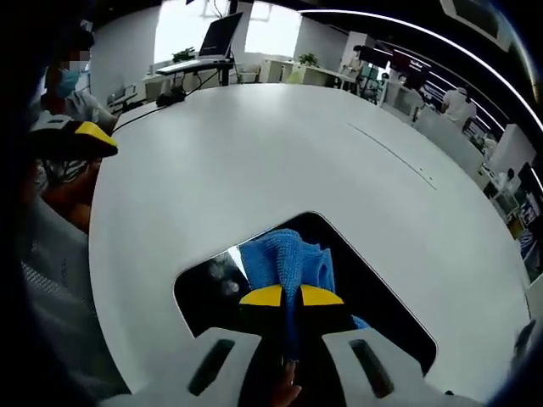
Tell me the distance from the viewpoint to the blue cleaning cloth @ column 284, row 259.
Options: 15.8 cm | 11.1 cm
11.1 cm
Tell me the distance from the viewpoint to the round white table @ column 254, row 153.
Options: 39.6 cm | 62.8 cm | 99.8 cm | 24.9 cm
24.9 cm
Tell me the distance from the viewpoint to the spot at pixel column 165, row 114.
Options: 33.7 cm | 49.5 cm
33.7 cm
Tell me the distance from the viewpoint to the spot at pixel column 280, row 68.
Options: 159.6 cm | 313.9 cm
313.9 cm
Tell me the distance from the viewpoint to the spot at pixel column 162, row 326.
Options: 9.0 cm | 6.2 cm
9.0 cm
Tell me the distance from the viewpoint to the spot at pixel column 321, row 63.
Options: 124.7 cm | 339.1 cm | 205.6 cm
339.1 cm
